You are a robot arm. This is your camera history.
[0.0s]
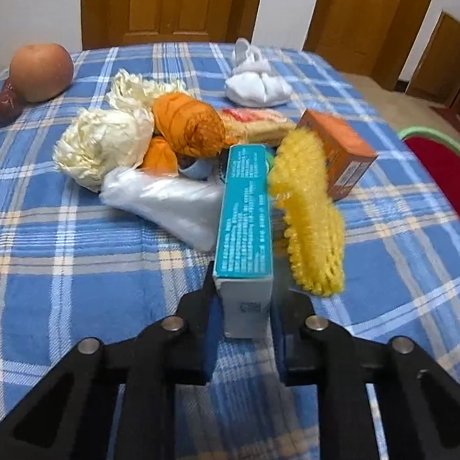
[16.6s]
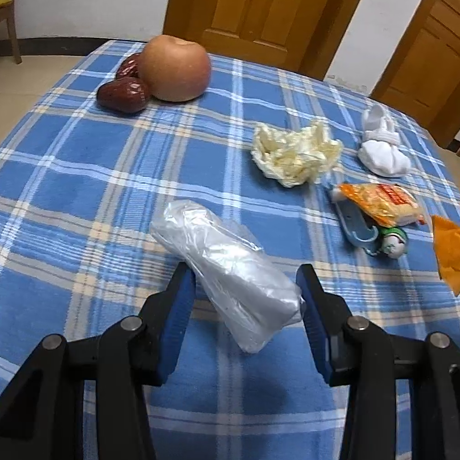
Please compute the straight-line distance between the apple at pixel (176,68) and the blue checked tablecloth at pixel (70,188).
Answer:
139 millimeters
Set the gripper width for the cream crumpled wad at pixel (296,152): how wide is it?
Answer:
43 millimeters
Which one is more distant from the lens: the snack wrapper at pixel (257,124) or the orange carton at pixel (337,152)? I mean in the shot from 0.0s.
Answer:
the snack wrapper
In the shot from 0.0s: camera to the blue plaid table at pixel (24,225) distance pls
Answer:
141 millimeters
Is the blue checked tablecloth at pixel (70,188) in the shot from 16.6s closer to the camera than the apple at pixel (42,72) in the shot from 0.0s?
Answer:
yes
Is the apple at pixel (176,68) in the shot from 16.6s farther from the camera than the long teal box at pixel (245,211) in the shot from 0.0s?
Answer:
yes
